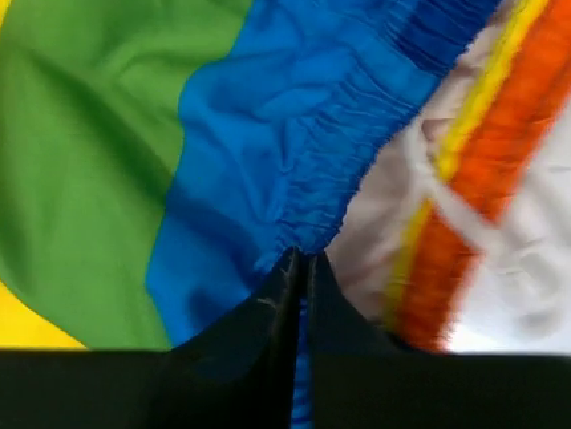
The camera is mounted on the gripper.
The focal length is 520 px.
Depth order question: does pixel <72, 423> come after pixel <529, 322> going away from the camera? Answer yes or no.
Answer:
no
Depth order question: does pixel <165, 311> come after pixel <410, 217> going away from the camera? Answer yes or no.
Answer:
yes
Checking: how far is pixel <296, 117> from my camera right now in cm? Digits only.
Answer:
16.1
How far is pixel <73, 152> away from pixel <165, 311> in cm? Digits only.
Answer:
6.7
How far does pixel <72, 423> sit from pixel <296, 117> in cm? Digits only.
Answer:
13.7
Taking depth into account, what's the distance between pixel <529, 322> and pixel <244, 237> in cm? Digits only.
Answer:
11.3
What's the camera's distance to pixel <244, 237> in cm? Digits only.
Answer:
17.8
